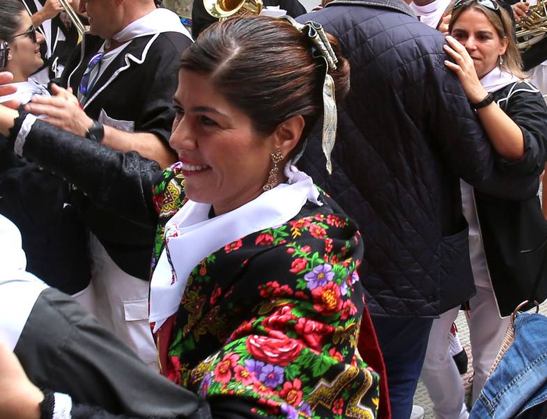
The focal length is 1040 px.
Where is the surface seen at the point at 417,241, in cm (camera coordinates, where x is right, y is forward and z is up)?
(46, 332, -10)

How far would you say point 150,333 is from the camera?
12.4 ft

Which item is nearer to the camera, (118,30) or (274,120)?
(274,120)

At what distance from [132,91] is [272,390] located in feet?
7.14

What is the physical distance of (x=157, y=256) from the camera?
2.20 metres

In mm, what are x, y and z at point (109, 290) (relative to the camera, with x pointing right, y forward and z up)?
(-576, 3776, -291)

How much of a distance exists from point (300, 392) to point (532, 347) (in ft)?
2.92

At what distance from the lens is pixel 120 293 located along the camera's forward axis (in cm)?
374

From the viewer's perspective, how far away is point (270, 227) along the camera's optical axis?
1.83 metres

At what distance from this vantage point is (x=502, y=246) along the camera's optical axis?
3698mm

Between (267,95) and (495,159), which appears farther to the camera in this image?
(495,159)

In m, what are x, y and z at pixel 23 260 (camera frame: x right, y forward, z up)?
(-0.35, 1.53, -0.07)

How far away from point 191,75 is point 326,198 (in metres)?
0.35

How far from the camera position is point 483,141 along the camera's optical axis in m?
3.32

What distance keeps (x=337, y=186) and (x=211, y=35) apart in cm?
129

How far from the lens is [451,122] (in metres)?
3.27

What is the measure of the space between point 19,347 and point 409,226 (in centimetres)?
208

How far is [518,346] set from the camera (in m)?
2.35

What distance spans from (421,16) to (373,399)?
331cm

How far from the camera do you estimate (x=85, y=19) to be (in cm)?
536

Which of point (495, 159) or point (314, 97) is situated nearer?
point (314, 97)

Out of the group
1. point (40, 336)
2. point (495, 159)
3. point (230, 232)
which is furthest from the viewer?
point (495, 159)

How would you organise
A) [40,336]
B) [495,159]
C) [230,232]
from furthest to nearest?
[495,159] > [230,232] > [40,336]
